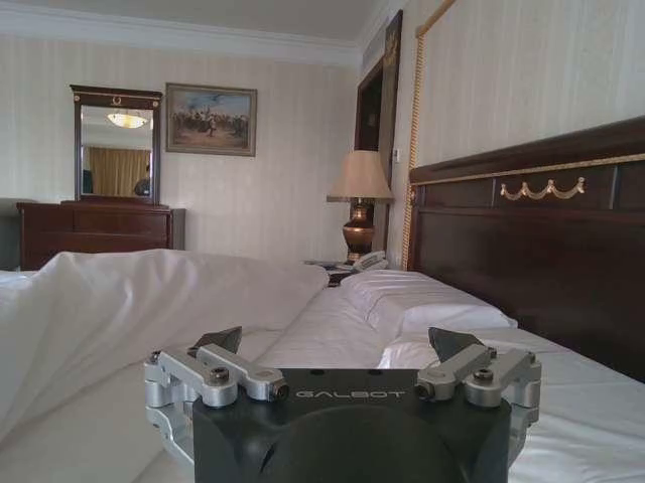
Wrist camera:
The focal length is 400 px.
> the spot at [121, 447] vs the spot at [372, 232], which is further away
spot at [372, 232]
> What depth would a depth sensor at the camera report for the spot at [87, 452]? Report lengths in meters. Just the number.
0.49
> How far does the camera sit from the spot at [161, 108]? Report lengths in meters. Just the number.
3.46
